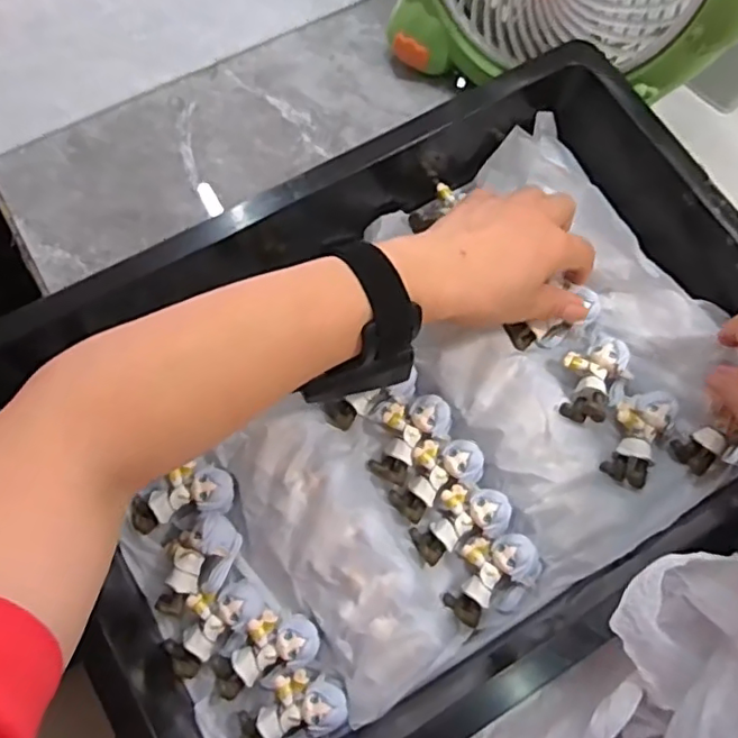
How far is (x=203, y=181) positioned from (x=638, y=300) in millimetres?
320

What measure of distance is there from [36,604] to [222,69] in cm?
43.3

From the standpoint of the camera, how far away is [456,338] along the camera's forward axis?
425 millimetres

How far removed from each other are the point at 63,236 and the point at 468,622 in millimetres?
384

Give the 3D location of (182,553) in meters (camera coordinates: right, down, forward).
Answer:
(-0.111, 0.110, 0.370)

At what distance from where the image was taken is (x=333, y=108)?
0.51 meters

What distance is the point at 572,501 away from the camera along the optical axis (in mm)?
395

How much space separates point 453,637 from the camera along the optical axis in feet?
1.20

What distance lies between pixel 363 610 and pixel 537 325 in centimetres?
21.3

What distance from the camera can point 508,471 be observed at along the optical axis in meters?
0.40

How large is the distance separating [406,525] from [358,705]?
0.11m

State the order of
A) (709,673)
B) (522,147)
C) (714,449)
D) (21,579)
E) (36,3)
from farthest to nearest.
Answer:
(36,3) > (522,147) > (714,449) > (709,673) > (21,579)

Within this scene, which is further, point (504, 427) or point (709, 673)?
point (504, 427)

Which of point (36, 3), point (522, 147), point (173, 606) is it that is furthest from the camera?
point (36, 3)

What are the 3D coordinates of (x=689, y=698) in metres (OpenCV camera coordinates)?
(0.158, 0.163, 0.313)

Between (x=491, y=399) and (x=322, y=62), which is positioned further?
(x=322, y=62)

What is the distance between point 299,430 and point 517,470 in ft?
0.45

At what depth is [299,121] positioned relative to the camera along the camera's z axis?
1.636 ft

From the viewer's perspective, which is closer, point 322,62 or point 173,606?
point 173,606

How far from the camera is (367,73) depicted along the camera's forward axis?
0.52m

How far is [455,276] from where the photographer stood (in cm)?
32.6

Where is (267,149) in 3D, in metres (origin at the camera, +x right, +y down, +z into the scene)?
(-0.077, -0.166, 0.493)

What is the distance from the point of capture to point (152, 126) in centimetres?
49.4
